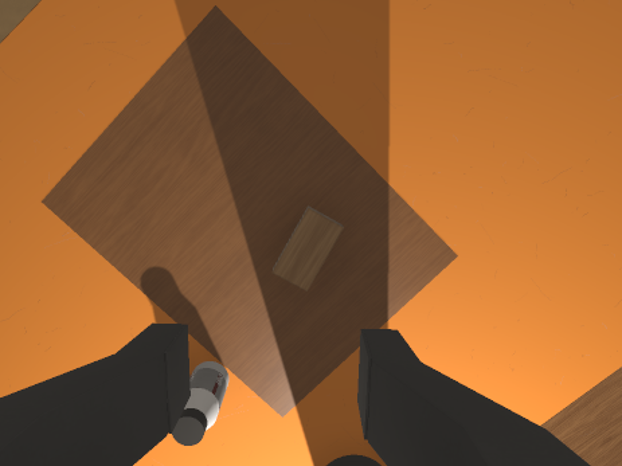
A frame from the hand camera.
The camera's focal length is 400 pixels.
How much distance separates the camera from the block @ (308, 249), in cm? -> 40.8
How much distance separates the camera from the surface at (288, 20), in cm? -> 39.0
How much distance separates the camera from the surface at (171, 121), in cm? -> 40.5
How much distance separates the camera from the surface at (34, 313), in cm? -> 43.9
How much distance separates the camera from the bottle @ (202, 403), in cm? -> 38.4
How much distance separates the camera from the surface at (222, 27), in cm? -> 39.0
